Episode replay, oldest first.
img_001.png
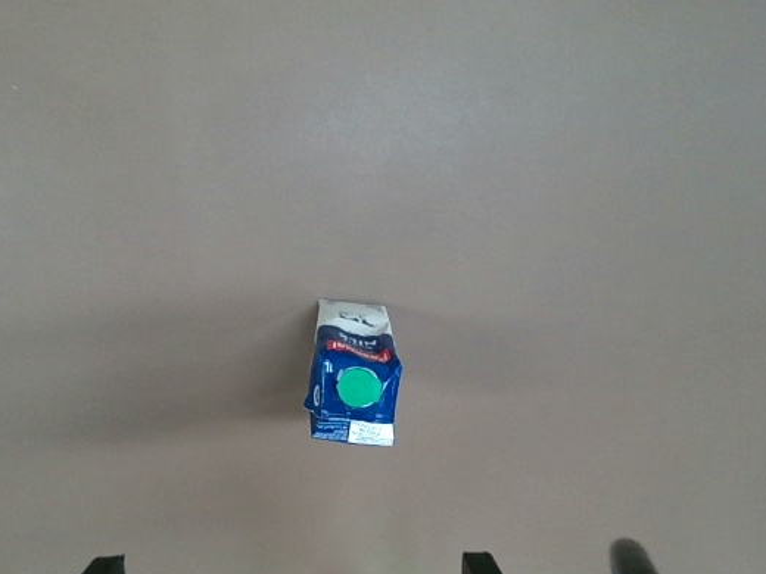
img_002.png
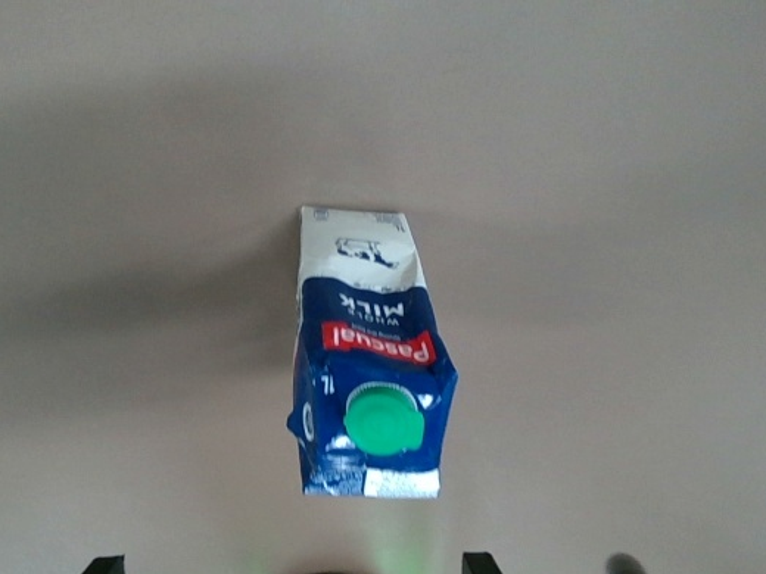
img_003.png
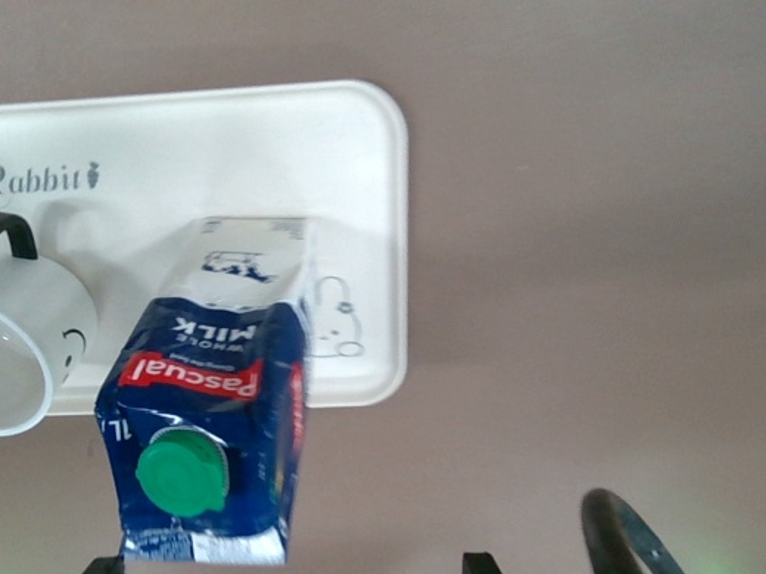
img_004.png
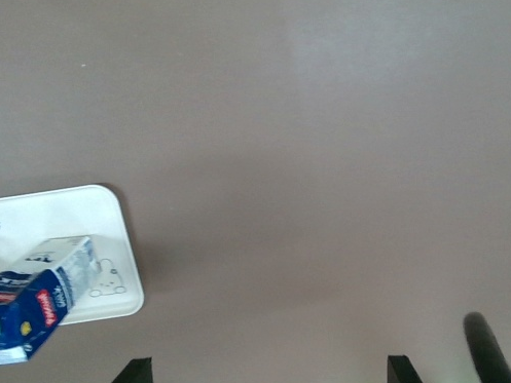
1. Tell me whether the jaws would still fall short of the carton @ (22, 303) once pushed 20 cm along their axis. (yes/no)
Yes
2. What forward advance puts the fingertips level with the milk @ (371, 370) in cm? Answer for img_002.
10.1 cm
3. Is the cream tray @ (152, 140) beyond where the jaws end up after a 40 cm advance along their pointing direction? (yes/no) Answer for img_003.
No
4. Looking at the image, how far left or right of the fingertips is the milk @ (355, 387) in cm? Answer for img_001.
Right by 3.3 cm
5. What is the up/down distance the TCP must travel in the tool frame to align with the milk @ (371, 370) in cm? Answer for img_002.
Up by 4.2 cm
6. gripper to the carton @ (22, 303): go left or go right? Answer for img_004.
Left
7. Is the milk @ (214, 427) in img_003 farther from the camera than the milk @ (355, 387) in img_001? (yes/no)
No
